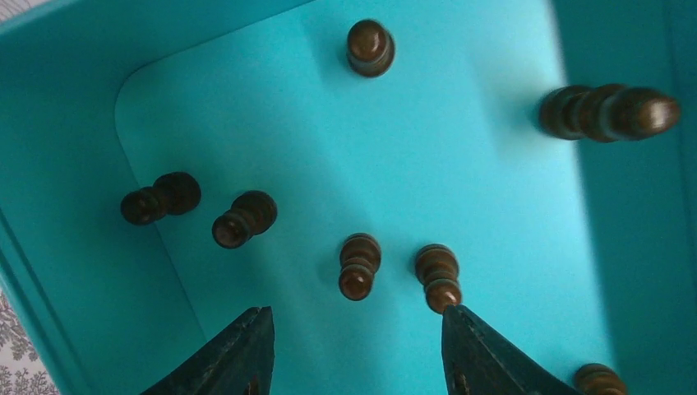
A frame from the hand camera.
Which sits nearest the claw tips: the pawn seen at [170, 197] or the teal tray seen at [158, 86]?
the pawn
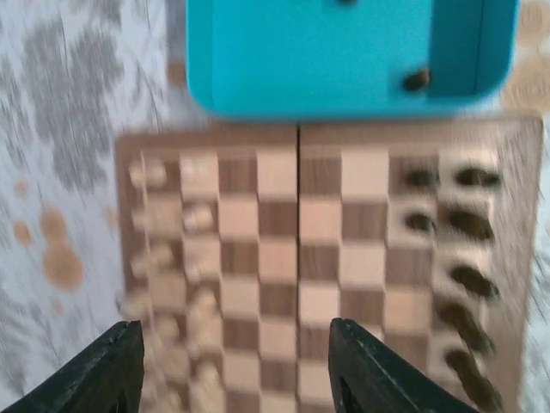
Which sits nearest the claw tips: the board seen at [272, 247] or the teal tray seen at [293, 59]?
the board
